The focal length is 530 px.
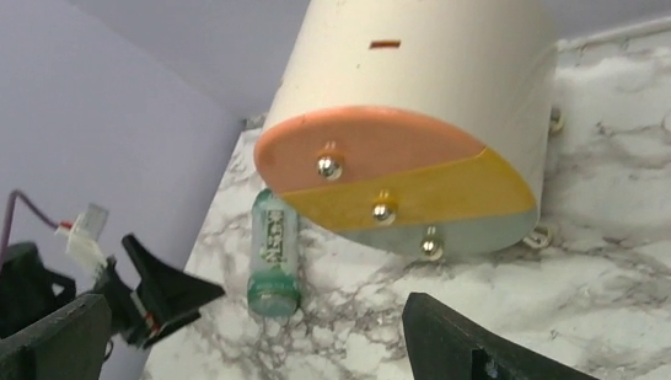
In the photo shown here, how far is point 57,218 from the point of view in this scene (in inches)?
32.10

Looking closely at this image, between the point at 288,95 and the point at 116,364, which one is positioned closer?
the point at 288,95

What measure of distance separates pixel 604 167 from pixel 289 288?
1.181ft

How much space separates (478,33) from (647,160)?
0.203 m

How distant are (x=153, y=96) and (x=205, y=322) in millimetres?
421

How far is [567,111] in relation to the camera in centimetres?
56.6

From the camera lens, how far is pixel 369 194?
0.462m

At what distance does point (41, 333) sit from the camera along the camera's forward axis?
10.2 centimetres

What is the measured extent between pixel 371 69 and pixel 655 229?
0.880 feet

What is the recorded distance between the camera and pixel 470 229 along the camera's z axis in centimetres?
47.9

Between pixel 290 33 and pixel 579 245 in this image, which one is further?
pixel 290 33

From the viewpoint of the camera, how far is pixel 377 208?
1.515ft

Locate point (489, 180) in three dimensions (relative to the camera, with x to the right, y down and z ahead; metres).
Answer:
(0.110, -0.006, 0.403)

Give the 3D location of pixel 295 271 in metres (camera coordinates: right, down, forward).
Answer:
(-0.053, 0.105, 0.682)

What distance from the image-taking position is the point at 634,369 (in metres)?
0.412

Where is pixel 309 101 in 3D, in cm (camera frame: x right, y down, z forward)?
(-2.1, -6.5, 40.5)

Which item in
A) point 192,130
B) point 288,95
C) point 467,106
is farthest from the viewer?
point 192,130

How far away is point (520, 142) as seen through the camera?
407 millimetres

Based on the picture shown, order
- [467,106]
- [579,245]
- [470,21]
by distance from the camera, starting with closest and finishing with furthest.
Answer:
[467,106], [470,21], [579,245]

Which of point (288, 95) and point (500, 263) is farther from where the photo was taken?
point (500, 263)

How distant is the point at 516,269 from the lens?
1.687 ft

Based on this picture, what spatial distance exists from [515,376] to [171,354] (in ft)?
2.716

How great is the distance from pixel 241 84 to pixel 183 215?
26.3cm
